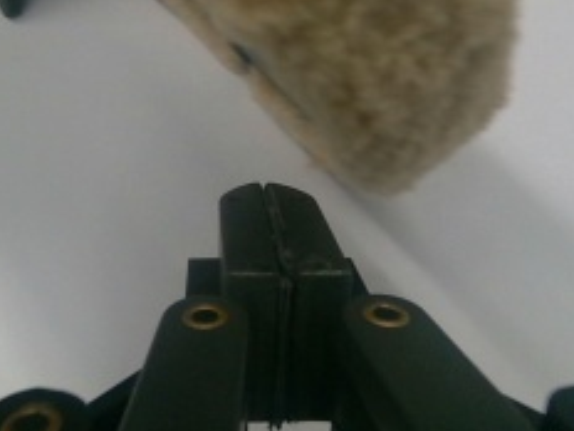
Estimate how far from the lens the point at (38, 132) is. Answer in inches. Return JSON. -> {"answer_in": 6.0}
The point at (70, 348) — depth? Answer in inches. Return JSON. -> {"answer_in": 5.3}
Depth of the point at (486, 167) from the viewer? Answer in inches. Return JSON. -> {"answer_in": 6.2}
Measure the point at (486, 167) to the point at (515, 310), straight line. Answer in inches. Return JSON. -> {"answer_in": 1.6}
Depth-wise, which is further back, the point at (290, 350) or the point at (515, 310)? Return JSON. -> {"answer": "point at (515, 310)"}
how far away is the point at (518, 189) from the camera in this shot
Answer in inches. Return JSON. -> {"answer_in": 6.2}
